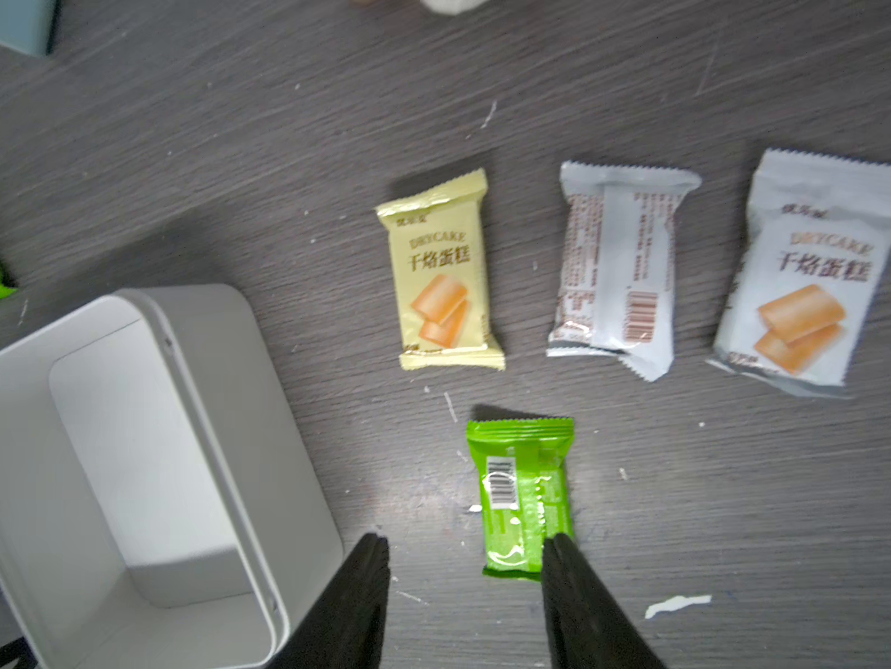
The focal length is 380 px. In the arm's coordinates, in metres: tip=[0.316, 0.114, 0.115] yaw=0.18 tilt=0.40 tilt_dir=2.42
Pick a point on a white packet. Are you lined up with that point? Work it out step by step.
White packet: at (615, 294)
Spot straight below the gripper: (530, 407)
Error right in the picture ≈ 0.038 m
Error up in the picture ≈ 0.057 m
Picture right, in the arm's axes = (cos(yaw), sin(yaw)) = (cos(0.18), sin(0.18)) = (0.984, 0.179)
Picture up, in the arm's axes = (-sin(yaw), cos(yaw)) = (-0.179, 0.984)
Move = error right * picture right + error up * picture up = 0.038 * (0.984, 0.179) + 0.057 * (-0.179, 0.984) = (0.027, 0.063) m
New position = tip + move = (0.316, 0.114) + (0.027, 0.063) = (0.343, 0.177) m
Distance to move = sqrt(0.027^2 + 0.063^2) = 0.069 m
Lined up (within 0.02 m)? 0.069 >= 0.02, so no
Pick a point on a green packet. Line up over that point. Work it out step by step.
Green packet: at (518, 449)
Spot straight below the gripper: (530, 407)
Error right in the picture ≈ -0.004 m
Error up in the picture ≈ -0.018 m
Picture right, in the arm's axes = (cos(yaw), sin(yaw)) = (cos(0.18), sin(0.18)) = (0.984, 0.179)
Picture up, in the arm's axes = (-sin(yaw), cos(yaw)) = (-0.179, 0.984)
Move = error right * picture right + error up * picture up = -0.004 * (0.984, 0.179) + (-0.018) * (-0.179, 0.984) = (-0.001, -0.018) m
New position = tip + move = (0.316, 0.114) + (-0.001, -0.018) = (0.315, 0.096) m
Distance to move = sqrt((-0.001)^2 + (-0.018)^2) = 0.018 m
Lined up already (within 0.02 m)? 0.018 < 0.02, so yes
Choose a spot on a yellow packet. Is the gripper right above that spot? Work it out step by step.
Yellow packet: at (430, 221)
Spot straight below the gripper: (530, 407)
Error right in the picture ≈ -0.047 m
Error up in the picture ≈ 0.088 m
Picture right, in the arm's axes = (cos(yaw), sin(yaw)) = (cos(0.18), sin(0.18)) = (0.984, 0.179)
Picture up, in the arm's axes = (-sin(yaw), cos(yaw)) = (-0.179, 0.984)
Move = error right * picture right + error up * picture up = -0.047 * (0.984, 0.179) + 0.088 * (-0.179, 0.984) = (-0.062, 0.078) m
New position = tip + move = (0.316, 0.114) + (-0.062, 0.078) = (0.254, 0.192) m
Distance to move = sqrt((-0.062)^2 + 0.078^2) = 0.100 m
Lined up (within 0.02 m)? 0.100 >= 0.02, so no
